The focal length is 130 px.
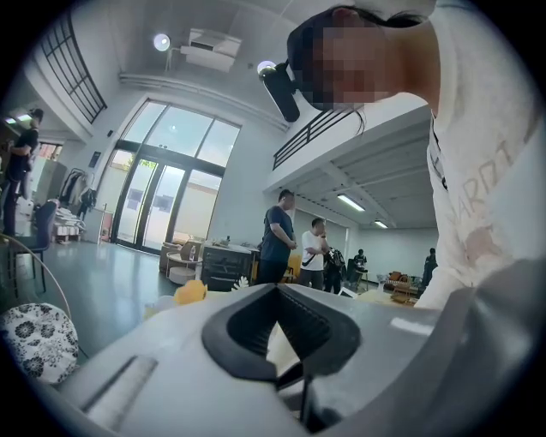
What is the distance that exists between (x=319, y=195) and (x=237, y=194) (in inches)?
94.10

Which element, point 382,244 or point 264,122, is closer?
point 264,122

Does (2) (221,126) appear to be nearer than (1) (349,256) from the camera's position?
Yes

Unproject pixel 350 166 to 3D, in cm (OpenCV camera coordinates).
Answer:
(144.1, -97.4, 211.4)

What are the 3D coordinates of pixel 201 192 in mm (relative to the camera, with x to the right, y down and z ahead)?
(-1902, -701, 3175)

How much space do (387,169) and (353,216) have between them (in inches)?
132.73

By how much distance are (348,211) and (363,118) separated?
3829 millimetres

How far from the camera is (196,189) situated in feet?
10.248

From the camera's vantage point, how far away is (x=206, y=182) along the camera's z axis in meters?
3.236

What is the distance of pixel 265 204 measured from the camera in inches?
142.60

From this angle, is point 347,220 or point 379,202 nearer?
point 379,202

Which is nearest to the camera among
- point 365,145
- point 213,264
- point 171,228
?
point 365,145

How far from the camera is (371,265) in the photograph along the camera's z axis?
183.74 inches

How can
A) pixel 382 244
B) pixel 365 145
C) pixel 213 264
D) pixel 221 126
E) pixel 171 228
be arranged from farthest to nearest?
pixel 382 244 → pixel 221 126 → pixel 171 228 → pixel 213 264 → pixel 365 145

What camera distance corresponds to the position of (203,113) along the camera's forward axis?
10.277ft

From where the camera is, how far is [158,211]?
263.8 centimetres

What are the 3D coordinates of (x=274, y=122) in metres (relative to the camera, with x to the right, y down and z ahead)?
(0.052, -3.111, 3.644)

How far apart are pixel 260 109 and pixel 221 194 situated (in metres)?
2.834

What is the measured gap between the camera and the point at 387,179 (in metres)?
1.886

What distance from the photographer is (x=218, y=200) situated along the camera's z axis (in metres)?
3.117

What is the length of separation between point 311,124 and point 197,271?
12.684 feet

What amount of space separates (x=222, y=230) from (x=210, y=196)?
100.6cm

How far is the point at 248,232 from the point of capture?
337.2 cm
